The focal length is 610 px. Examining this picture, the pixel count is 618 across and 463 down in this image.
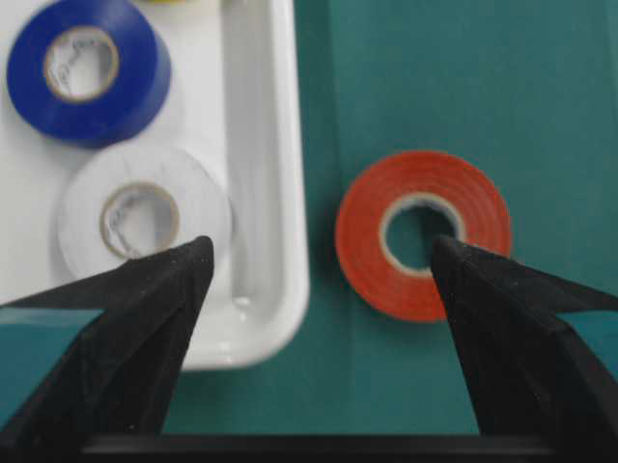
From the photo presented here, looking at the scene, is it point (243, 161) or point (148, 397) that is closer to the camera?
point (148, 397)

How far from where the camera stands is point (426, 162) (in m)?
0.27

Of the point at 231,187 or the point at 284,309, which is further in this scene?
the point at 231,187

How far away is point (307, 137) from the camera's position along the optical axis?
0.29 metres

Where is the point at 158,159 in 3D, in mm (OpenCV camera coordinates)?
(-64, -31, 278)

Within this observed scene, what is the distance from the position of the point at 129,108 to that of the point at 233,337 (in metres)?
0.12

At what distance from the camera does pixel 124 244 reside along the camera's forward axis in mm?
284

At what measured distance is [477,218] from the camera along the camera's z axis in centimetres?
25.9

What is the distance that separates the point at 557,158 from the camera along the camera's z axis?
0.28m

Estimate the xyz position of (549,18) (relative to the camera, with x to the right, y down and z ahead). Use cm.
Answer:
(11.7, -9.7, 28.5)

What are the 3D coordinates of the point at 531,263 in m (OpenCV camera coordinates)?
(0.103, 0.016, 0.272)

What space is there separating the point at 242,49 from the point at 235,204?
0.08 meters

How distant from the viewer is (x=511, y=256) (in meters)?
0.27

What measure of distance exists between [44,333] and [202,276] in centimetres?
6.7

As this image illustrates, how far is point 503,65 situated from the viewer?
285mm

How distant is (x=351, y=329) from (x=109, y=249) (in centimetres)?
11.4

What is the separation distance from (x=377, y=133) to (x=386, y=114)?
0.034 ft

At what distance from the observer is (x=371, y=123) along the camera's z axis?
0.29 meters

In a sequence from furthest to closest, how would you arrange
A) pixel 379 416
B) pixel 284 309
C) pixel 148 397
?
1. pixel 379 416
2. pixel 284 309
3. pixel 148 397

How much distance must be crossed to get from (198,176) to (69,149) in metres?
0.07

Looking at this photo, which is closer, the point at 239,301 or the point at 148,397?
the point at 148,397

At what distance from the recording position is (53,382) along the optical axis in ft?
0.24

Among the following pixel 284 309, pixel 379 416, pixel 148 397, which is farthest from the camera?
pixel 379 416
